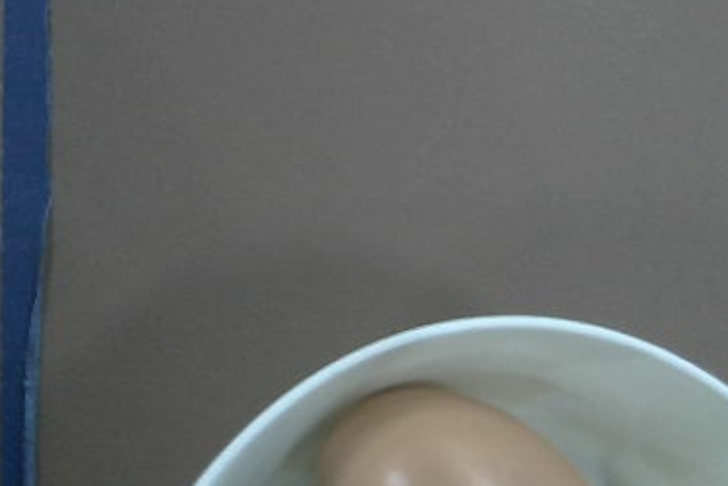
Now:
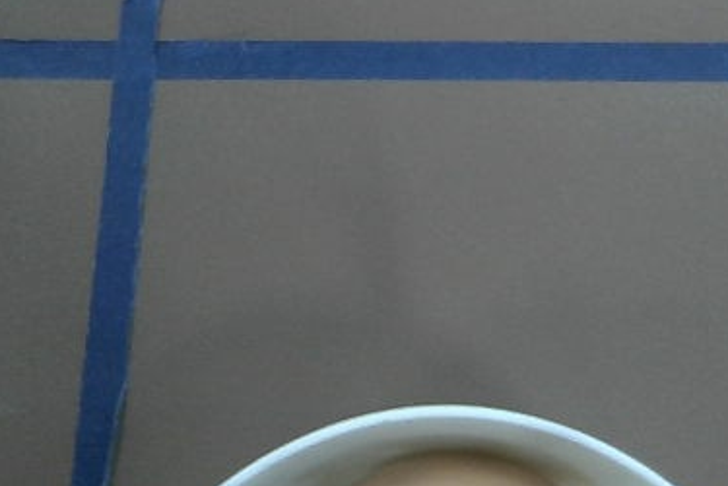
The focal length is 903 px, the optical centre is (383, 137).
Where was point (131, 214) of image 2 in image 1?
[36, 35]
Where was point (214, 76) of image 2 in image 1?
out of view
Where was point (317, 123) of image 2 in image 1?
out of view
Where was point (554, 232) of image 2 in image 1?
[470, 27]
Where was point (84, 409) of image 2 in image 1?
[5, 231]
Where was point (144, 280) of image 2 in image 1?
[58, 100]
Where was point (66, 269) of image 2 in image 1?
out of view
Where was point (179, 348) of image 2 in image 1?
[103, 163]
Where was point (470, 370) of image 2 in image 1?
[403, 159]
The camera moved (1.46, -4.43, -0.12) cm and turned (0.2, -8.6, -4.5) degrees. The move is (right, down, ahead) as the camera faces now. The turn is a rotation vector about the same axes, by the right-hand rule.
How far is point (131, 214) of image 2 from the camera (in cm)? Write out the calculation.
Same point in image 1: (36, 35)
Lens distortion: small
Without the rotation = (36, 35) rotated by (-0.2, 8.6, 4.5) degrees = (192, 22)
Disparity in y = 22 − 214 = -192 px
Pixels from centre = 22 − 137 = -115 px
Depth = (focal length × move down − pixels from centre × move ahead) ÷ disparity = (903 × (-4.43) − (-115) × (-0.12)) ÷ (-192) = (-4000.29 − 13.8) ÷ (-192) = -4014.09 ÷ (-192) = 20.9 cm
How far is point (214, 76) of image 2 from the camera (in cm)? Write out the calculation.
Same point in image 1: out of view, so can't triangulate
Estimated depth ≈ 21.8 cm
